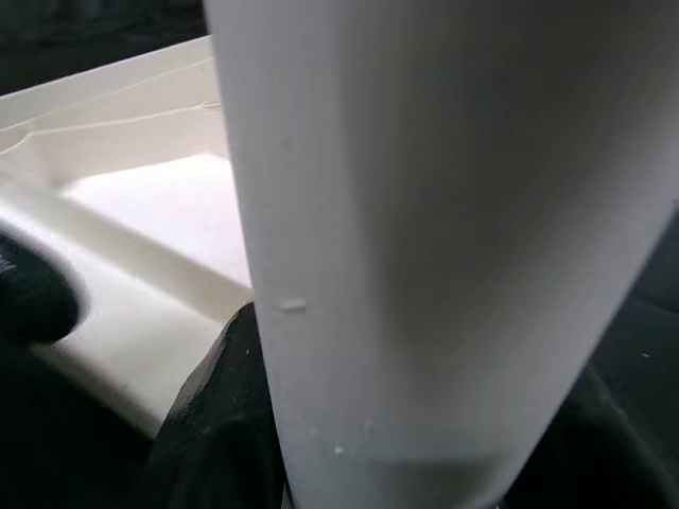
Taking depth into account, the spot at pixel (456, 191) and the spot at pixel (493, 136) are 0.7 centimetres apart.
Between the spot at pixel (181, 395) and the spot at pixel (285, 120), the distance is 4.1 centimetres.
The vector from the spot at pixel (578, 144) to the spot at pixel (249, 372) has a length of 5.1 centimetres.
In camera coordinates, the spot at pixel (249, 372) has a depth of 6.1 centimetres.
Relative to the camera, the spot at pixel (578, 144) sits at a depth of 4.9 centimetres.
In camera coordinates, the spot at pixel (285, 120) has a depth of 5.3 centimetres.
